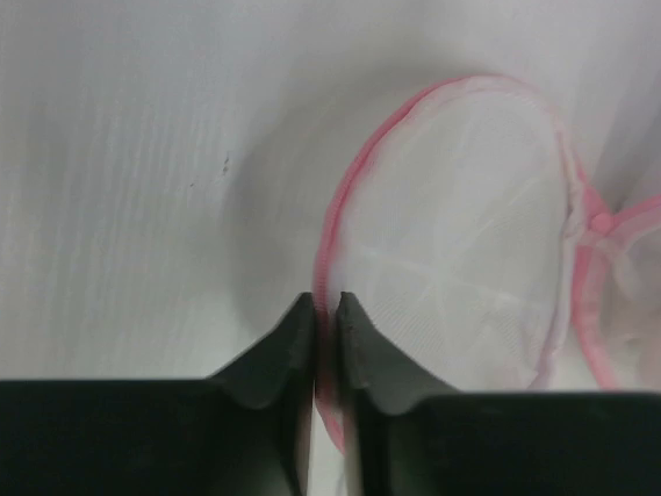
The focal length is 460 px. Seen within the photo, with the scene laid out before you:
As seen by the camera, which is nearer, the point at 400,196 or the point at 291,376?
the point at 291,376

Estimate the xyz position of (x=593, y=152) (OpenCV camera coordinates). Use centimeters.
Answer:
(12.3, -4.5, 21.3)

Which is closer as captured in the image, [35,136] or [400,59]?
[35,136]

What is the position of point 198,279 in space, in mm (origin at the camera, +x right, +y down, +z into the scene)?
(-43, 10, 147)

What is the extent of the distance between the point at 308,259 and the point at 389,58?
0.075 m

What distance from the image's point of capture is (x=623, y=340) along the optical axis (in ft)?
0.746

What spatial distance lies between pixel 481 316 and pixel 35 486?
7.45 inches

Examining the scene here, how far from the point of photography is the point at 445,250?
180mm

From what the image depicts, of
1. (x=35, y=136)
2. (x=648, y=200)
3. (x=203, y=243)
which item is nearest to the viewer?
(x=35, y=136)

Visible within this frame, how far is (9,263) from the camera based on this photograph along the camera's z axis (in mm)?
123

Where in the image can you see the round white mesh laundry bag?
(457, 234)

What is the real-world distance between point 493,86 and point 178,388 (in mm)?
175

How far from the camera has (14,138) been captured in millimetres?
116

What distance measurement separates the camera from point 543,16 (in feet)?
0.591

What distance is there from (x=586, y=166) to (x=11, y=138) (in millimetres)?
226

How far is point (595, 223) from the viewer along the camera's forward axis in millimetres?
214

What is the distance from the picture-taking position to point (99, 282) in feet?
0.440

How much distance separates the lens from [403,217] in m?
0.167
